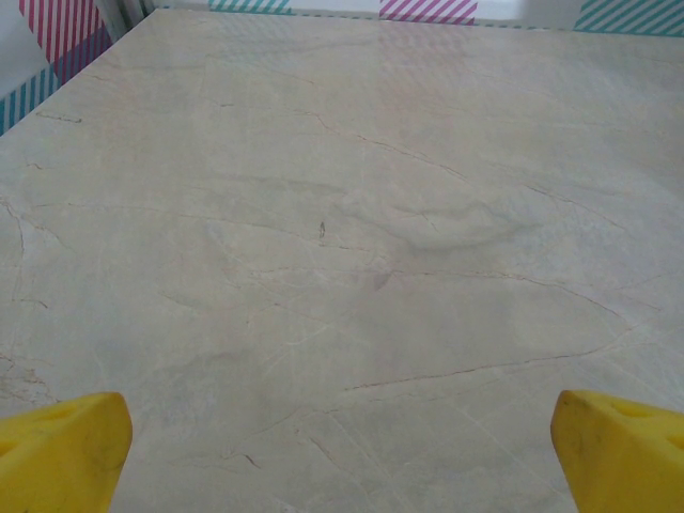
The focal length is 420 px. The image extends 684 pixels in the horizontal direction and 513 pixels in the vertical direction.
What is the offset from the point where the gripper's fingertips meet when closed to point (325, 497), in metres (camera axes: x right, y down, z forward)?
(-0.004, 0.040, 0.038)

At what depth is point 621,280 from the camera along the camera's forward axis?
18.3 centimetres

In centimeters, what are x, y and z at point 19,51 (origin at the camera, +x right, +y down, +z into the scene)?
(-25.4, -16.6, 33.4)

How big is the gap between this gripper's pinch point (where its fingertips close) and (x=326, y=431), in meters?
0.06

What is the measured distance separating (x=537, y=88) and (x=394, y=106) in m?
0.10

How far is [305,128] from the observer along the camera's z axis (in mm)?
265

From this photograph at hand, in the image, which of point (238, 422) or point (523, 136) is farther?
point (523, 136)

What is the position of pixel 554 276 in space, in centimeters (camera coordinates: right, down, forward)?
(9.7, 0.8, 18.5)

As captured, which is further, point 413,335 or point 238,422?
point 413,335

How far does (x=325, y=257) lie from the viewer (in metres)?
0.20

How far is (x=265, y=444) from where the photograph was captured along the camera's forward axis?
142 mm

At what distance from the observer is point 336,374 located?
6.21 inches

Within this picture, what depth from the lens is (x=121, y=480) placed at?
13.5 cm

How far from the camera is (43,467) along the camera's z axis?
6.8 cm

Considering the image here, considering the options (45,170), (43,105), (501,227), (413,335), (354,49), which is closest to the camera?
(413,335)

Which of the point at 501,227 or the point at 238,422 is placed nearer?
the point at 238,422

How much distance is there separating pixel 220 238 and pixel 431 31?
275 millimetres

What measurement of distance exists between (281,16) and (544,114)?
0.25 metres

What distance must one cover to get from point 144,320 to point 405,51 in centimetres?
28.1

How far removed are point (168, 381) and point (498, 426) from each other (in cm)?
12.1

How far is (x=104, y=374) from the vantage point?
0.523 feet

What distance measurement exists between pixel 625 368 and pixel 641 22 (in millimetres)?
350

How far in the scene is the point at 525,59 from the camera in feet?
1.05

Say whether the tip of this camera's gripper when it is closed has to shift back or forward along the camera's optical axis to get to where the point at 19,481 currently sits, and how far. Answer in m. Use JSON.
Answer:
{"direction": "back", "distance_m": 0.029}

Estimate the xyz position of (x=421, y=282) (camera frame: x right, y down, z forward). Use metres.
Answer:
(0.038, 0.011, 0.185)

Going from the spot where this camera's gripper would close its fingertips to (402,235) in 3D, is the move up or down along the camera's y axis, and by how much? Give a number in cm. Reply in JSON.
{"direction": "up", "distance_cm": 4.6}

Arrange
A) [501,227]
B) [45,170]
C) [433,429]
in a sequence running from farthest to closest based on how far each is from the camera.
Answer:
[45,170] > [501,227] > [433,429]
